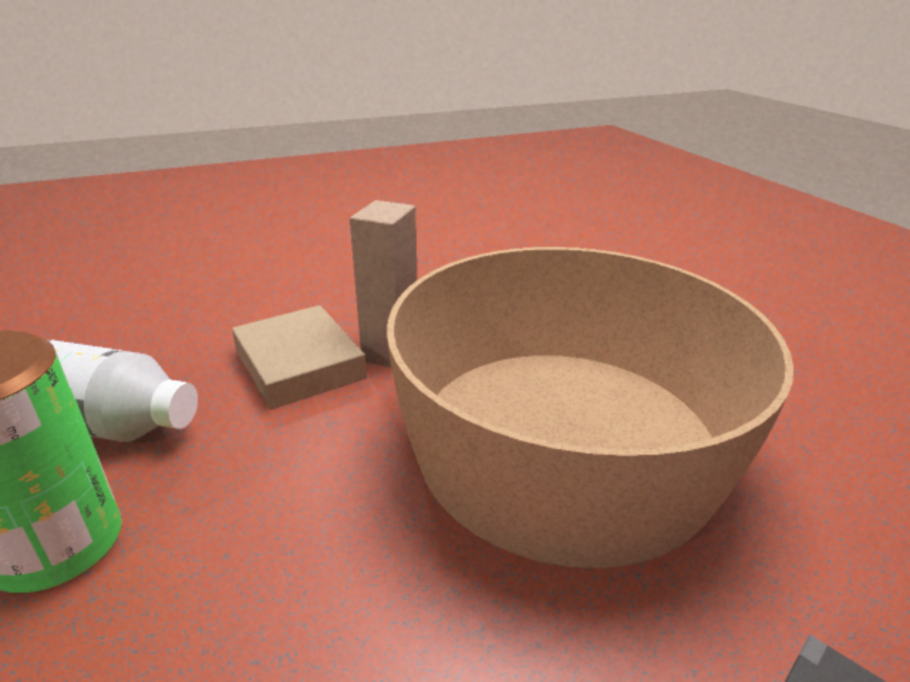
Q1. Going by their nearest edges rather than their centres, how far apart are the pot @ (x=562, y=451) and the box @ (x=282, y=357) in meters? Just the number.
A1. 0.055

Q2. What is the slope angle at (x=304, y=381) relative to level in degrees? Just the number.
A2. 89

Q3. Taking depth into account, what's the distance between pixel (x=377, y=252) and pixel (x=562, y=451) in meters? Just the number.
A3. 0.229

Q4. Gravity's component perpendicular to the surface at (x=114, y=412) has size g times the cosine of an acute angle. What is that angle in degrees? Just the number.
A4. 77

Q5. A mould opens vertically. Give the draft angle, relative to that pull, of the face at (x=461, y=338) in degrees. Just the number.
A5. 11

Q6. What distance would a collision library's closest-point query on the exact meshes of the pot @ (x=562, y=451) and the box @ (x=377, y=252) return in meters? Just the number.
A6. 0.033

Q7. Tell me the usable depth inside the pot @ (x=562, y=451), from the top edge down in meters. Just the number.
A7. 0.086

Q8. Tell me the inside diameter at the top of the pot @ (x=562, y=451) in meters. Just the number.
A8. 0.222

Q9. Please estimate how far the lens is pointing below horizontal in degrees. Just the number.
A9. 32

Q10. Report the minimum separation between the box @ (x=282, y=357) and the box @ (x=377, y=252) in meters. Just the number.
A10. 0.007

